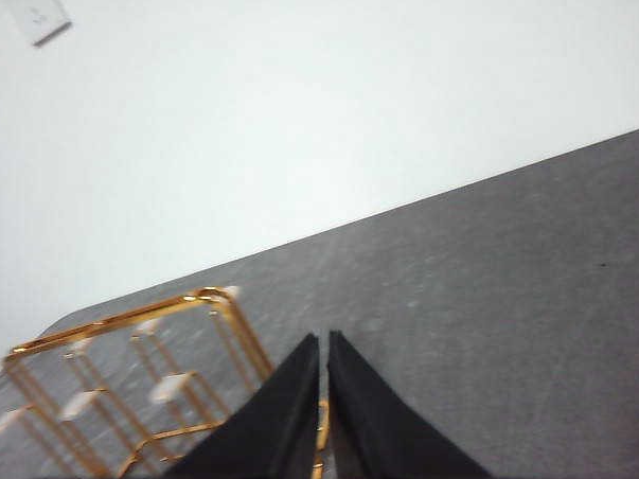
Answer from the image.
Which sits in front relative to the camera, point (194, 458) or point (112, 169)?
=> For point (194, 458) versus point (112, 169), closer to the camera is point (194, 458).
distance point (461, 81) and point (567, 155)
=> As the crow flies, point (461, 81) to point (567, 155) is 182 mm.
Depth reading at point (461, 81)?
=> The camera is separated from point (461, 81) by 663 mm.
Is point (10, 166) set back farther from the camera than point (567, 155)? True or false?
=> true
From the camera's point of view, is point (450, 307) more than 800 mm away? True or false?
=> false
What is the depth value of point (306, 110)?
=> The camera depth at point (306, 110) is 734 mm.
